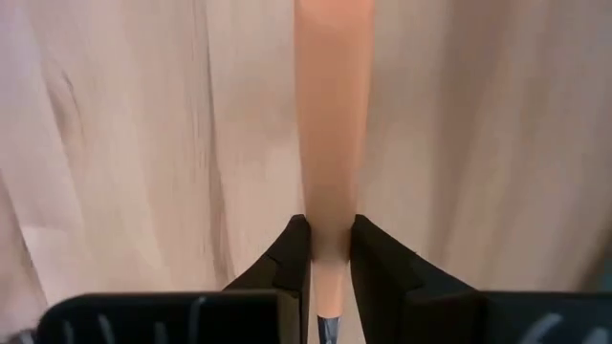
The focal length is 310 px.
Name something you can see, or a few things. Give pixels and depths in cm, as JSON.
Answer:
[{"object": "orange-handled fork", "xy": [329, 124], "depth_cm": 7.9}]

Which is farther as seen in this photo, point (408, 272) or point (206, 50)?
point (206, 50)

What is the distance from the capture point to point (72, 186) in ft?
0.620

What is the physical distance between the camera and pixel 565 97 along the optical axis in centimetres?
15.2

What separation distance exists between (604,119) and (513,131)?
4.3 cm

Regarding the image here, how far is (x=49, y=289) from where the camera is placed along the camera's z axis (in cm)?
22.2

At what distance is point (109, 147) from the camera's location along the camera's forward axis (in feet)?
0.584

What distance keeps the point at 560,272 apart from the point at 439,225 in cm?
8.4

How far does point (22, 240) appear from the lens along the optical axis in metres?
0.207

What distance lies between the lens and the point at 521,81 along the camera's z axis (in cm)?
15.1

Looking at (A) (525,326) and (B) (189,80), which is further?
(B) (189,80)

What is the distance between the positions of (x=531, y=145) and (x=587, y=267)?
9.0 cm

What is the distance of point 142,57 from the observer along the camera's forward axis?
158 millimetres

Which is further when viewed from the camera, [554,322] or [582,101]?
[582,101]

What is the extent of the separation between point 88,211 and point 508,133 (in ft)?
0.815

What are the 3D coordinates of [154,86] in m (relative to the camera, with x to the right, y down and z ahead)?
(-0.078, -0.046, 0.163)

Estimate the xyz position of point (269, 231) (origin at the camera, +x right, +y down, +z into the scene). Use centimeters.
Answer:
(-2.1, 3.6, 19.1)

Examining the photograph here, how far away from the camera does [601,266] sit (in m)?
0.179
